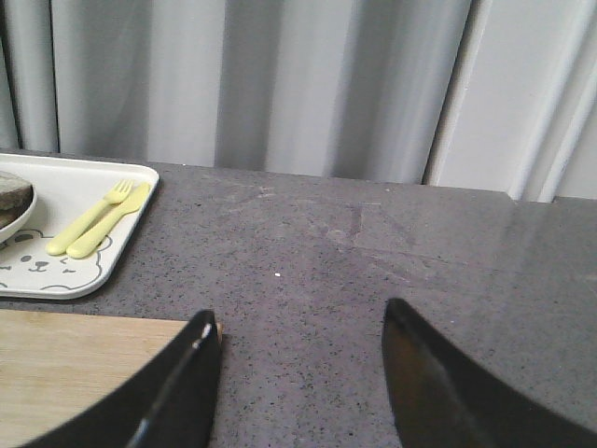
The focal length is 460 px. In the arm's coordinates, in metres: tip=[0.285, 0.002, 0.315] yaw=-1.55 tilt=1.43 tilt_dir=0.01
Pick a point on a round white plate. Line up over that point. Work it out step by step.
Round white plate: at (20, 219)
Where the gripper would land: below the picture
Error right in the picture: about -0.268 m
Error up in the picture: about 0.314 m
Picture right, in the arm's axes = (cos(yaw), sin(yaw)) = (cos(-1.55), sin(-1.55)) = (0.021, -1.000)
Picture up, in the arm's axes = (-sin(yaw), cos(yaw)) = (1.000, 0.021)
Move = error right * picture right + error up * picture up = -0.268 * (0.021, -1.000) + 0.314 * (1.000, 0.021) = (0.308, 0.275) m
New position = tip + move = (0.285, 0.002) + (0.308, 0.275) = (0.593, 0.277) m
Length of the move = sqrt(0.308^2 + 0.275^2) = 0.413 m
Lined up to begin with (within 0.02 m)? 0.413 >= 0.02, so no
